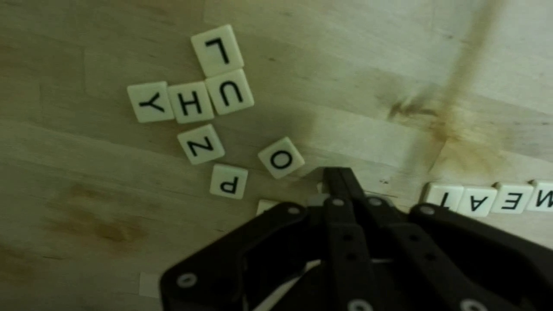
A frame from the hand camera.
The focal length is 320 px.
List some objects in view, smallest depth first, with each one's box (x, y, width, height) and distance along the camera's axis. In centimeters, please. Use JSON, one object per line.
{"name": "white letter tile", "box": [191, 25, 53, 52], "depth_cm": 14.0}
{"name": "white letter tile", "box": [206, 69, 48, 46], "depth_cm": 14.8}
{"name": "white letter tile", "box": [168, 81, 46, 43], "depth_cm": 15.1}
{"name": "white letter tile", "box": [127, 82, 48, 41], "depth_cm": 15.1}
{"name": "white letter tile", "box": [177, 124, 48, 41], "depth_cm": 16.1}
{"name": "white letter tile", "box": [258, 137, 47, 42], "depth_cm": 16.5}
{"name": "white letter tile", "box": [210, 164, 38, 35], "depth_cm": 17.2}
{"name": "white letter tile", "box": [423, 182, 41, 30], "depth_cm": 17.4}
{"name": "white letter tile", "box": [491, 182, 43, 32], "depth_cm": 17.5}
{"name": "white letter tile", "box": [458, 186, 40, 31], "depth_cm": 17.6}

